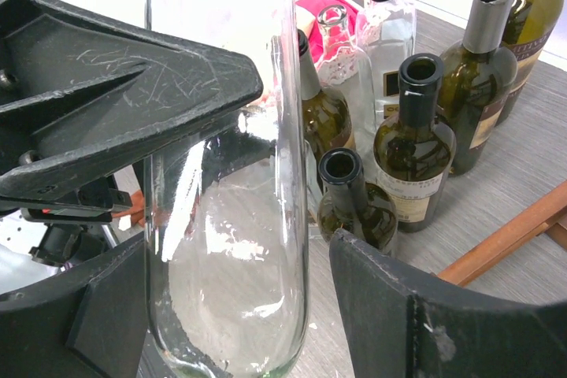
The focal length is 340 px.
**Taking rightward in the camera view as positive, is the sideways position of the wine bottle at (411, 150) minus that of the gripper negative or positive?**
Positive.

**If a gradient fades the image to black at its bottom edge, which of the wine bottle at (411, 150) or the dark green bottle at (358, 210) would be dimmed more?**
The dark green bottle.

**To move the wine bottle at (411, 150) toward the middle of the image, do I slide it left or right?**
Left.

